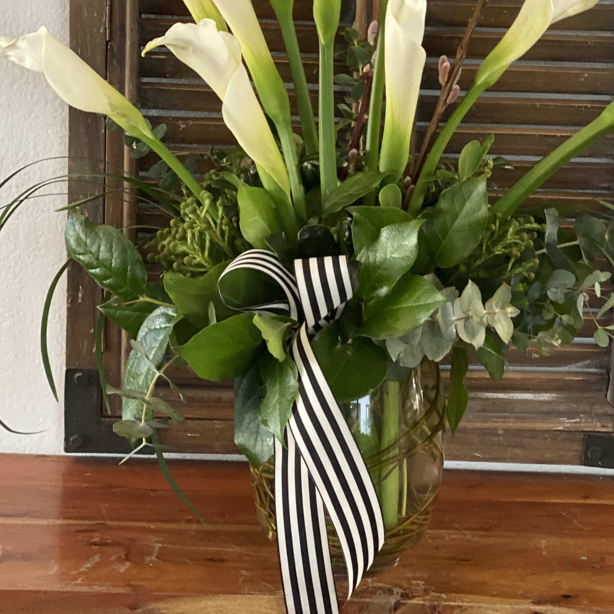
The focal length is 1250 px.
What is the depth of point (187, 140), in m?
1.099
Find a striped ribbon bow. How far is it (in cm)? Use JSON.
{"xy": [317, 450], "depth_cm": 83.9}
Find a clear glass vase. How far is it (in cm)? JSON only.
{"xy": [388, 459], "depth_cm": 90.9}
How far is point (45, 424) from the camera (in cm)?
115.4
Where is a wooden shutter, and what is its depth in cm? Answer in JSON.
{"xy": [509, 109], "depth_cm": 109.6}
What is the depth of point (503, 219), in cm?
90.5
